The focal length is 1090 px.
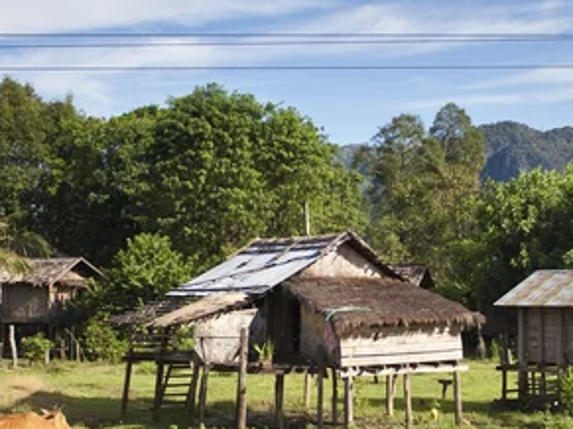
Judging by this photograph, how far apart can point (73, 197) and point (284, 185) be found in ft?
45.9

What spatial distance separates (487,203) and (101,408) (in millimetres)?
21657

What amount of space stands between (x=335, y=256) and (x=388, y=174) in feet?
158

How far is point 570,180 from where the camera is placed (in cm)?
4605

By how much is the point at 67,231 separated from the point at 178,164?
543 inches

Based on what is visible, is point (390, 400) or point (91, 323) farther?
point (91, 323)

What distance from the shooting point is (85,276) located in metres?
52.0

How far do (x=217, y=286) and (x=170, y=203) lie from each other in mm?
20598

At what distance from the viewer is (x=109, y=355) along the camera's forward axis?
46235mm

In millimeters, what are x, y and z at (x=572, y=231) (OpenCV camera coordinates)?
(11661, 674, 44055)

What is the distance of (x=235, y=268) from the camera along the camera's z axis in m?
31.3

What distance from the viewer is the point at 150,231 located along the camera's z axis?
52.1 meters

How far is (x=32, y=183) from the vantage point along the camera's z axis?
60.5m

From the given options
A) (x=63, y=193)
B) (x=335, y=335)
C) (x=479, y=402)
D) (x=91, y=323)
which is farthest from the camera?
(x=63, y=193)

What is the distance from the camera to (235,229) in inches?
1983

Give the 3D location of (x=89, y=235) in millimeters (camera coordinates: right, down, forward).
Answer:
(-10496, 1129, 58749)

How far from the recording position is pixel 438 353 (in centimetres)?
2833

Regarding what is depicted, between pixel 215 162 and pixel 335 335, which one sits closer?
pixel 335 335

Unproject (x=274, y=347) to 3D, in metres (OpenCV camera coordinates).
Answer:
(-0.32, 3.55, 28.94)

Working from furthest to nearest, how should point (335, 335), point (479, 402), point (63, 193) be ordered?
point (63, 193) > point (479, 402) > point (335, 335)

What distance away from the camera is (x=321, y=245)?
29478 mm

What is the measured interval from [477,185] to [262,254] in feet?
125

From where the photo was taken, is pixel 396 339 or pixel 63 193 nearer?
pixel 396 339
